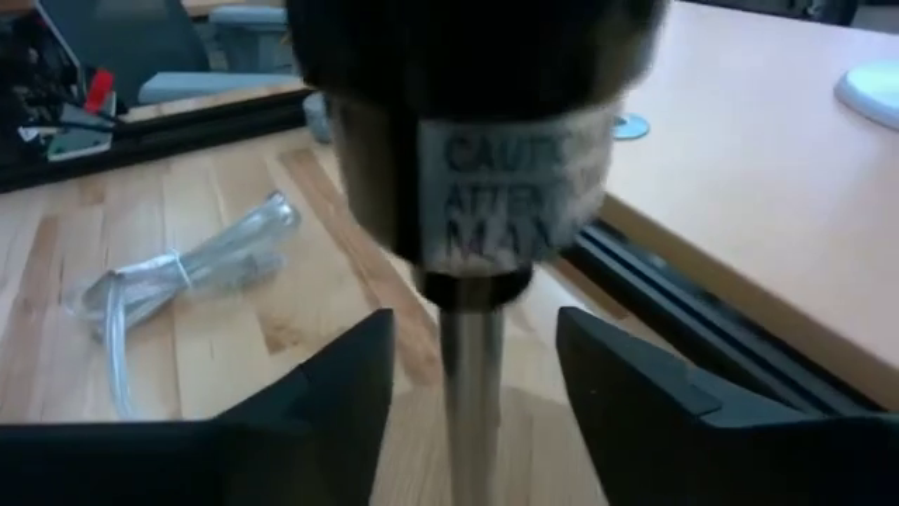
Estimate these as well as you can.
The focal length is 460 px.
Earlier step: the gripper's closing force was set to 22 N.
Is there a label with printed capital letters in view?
Yes, there is.
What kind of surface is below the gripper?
It is a light wooden tabletop made of joined strips.
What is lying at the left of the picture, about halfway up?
It is a bundle of clear, shiny plastic that looks like a bag or tubing, tied around the middle.
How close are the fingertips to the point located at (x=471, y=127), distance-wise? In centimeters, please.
6.4
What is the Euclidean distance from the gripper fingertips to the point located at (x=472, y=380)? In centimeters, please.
2.0
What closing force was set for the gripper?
22 N
